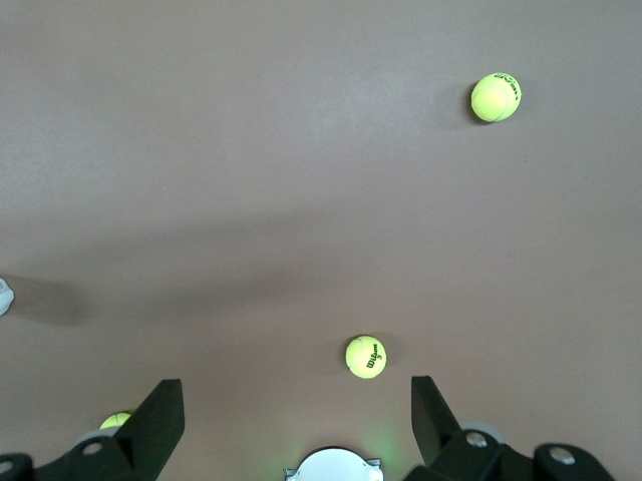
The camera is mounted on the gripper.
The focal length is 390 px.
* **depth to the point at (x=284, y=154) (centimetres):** 61.0
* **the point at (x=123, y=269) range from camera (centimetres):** 65.0
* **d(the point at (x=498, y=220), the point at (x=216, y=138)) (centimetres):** 47.3
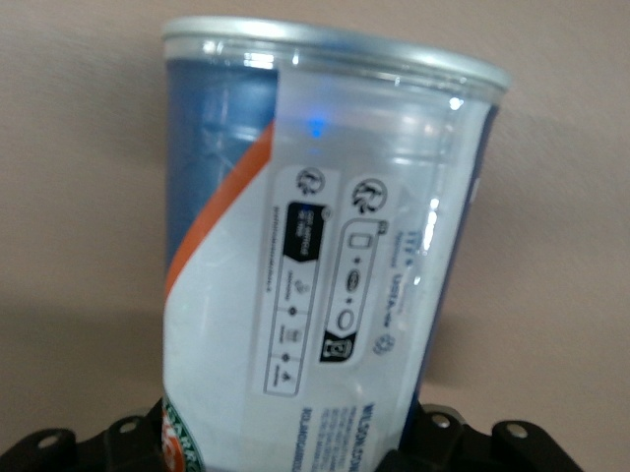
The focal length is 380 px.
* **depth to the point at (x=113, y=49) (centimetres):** 12.4
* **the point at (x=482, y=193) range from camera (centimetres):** 13.0
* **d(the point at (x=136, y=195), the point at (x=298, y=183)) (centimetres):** 9.3
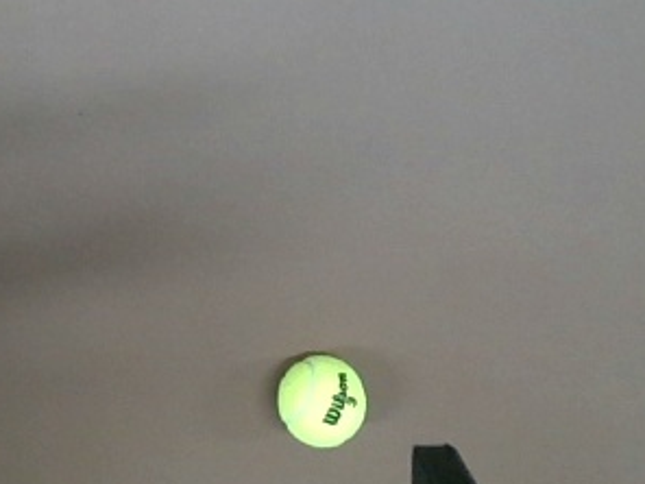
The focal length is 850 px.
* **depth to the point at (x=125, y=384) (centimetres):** 68.8
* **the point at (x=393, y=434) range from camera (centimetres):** 72.9
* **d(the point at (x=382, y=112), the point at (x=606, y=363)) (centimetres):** 28.2
